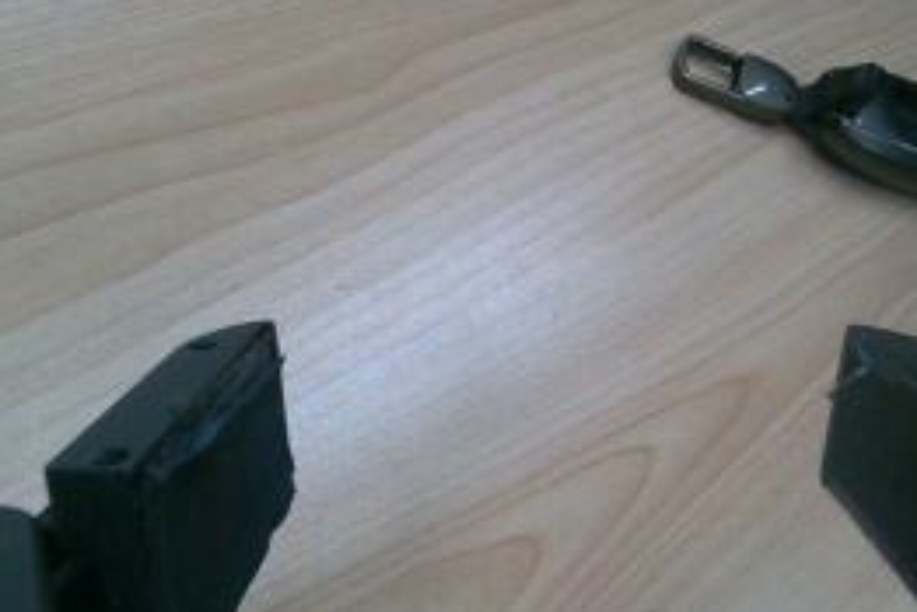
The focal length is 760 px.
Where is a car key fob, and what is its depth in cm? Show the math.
Location: (890, 127)
Opposite edges: (833, 160), (873, 67)
Size in the image = √((873 - 833)² + (160 - 67)²) = 101 px
True size ≈ 3.3 cm
Depth = focal length × true size / size in the image = 760 × 3.3 / 101 = 24.8 cm
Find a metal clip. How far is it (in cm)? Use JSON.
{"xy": [761, 92], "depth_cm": 24.8}
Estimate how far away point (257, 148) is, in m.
0.186
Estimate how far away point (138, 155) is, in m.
0.175
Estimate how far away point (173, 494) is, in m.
0.073
